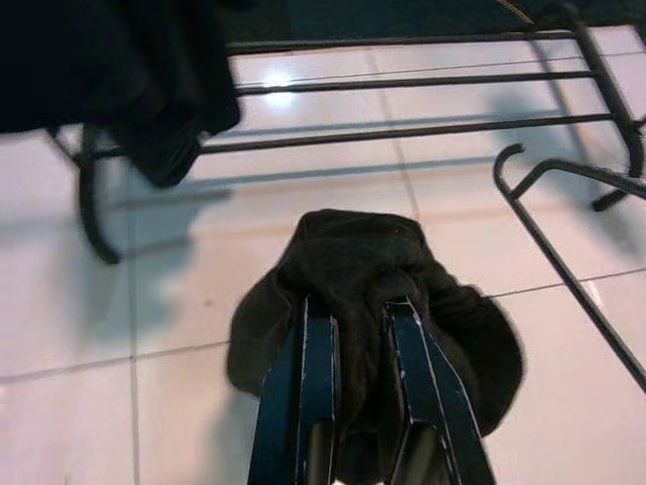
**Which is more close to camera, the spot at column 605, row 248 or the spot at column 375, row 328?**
the spot at column 375, row 328

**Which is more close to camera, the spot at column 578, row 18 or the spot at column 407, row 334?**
the spot at column 407, row 334

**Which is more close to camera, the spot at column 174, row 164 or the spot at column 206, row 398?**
the spot at column 174, row 164

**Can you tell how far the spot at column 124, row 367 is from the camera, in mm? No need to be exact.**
About 680 mm.

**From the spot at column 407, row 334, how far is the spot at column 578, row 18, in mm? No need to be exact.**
They're about 1017 mm apart.

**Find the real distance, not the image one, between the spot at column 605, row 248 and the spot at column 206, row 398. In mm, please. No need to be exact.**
approx 833 mm

